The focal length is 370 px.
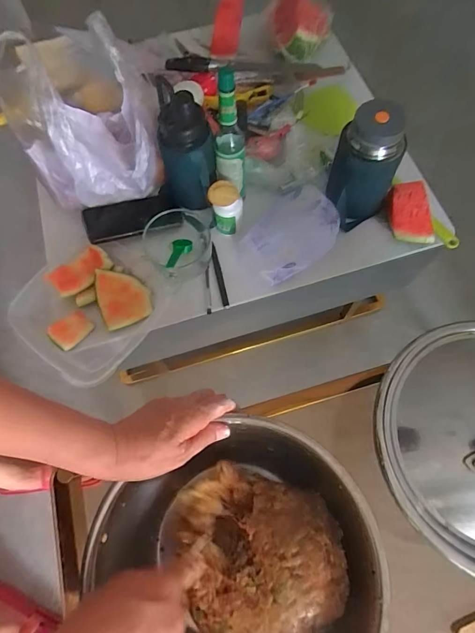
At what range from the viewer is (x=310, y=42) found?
76.6cm

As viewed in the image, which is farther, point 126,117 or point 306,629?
point 126,117

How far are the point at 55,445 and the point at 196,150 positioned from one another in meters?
0.447

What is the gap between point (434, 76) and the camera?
1.055 metres

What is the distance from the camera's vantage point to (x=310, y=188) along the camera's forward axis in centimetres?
63.7

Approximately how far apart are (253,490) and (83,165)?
0.535 m

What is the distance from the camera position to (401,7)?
3.425ft

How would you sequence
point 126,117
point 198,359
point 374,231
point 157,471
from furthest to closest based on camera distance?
point 198,359 → point 374,231 → point 126,117 → point 157,471

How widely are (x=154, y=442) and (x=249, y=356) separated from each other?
74.2 cm

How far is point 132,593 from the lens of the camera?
278 millimetres

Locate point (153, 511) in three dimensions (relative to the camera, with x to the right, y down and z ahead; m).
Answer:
(-0.100, 0.233, 0.445)

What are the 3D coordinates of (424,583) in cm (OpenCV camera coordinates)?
(38.1, 54.5, 76.3)

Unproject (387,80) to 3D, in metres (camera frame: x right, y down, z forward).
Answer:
(0.494, -0.778, 1.229)

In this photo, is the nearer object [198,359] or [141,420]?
[141,420]

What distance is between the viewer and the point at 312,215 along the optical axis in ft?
1.973

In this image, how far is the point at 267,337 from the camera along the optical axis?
0.932 meters

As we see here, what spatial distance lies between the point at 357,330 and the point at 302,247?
47.5 cm

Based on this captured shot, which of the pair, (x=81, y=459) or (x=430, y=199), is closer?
(x=81, y=459)

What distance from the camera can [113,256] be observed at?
0.645 meters

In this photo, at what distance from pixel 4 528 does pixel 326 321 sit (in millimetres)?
883

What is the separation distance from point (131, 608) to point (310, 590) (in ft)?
0.547

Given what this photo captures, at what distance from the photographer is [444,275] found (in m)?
0.911

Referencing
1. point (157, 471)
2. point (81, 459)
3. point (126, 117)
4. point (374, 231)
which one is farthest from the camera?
point (374, 231)
